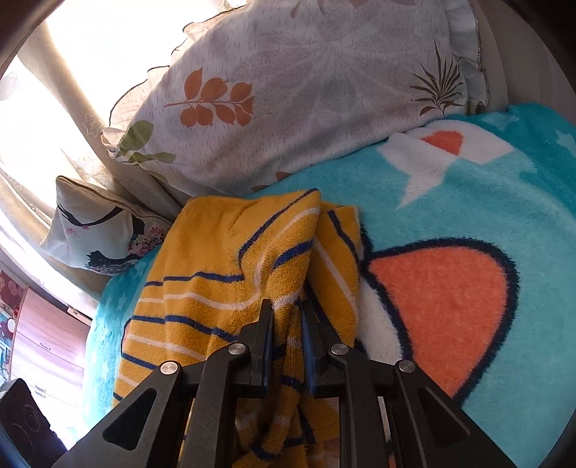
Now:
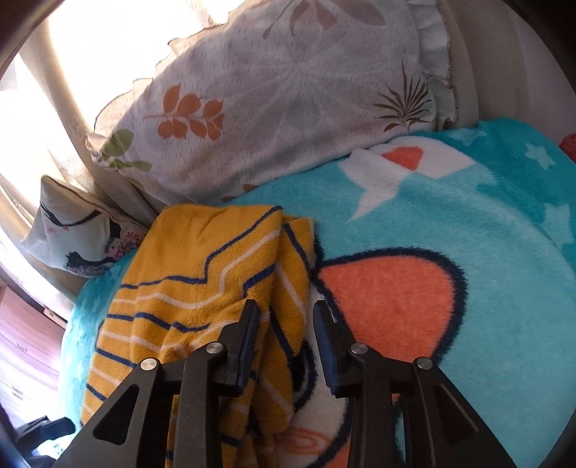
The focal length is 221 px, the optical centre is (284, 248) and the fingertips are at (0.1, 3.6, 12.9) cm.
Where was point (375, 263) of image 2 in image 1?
[427, 254]
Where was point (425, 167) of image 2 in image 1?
[468, 153]
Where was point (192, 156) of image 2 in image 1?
[219, 144]
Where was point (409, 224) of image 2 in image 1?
[458, 212]
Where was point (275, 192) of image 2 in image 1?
[312, 179]
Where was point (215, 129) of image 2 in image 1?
[244, 114]
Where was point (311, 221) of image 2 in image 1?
[356, 210]
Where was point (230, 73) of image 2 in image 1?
[258, 54]
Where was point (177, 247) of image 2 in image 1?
[205, 240]
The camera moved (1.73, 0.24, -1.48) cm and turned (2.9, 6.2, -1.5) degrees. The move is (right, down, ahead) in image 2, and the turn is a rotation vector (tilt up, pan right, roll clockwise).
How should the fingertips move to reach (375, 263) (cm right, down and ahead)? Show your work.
In image 1: (427, 254)
Lens distortion: too large to triangulate
Depth by eye ≈ 15.3 cm
Right of the camera ≈ 6.7 cm
Down from the camera ≈ 1.1 cm
From the fingertips = (right, down, depth) − fingertips = (6.7, 1.1, 15.3) − (0.1, 3.6, 12.9) = (6.6, -2.5, 2.4) cm
Between the fingers? no
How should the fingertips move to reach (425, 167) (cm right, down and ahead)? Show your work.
In image 1: (468, 153)
Lens distortion: too large to triangulate
Depth by eye ≈ 16.5 cm
Right of the camera ≈ 13.1 cm
Down from the camera ≈ -7.5 cm
From the fingertips = (right, down, depth) − fingertips = (13.1, -7.5, 16.5) − (0.1, 3.6, 12.9) = (13.0, -11.1, 3.6) cm
Between the fingers? no
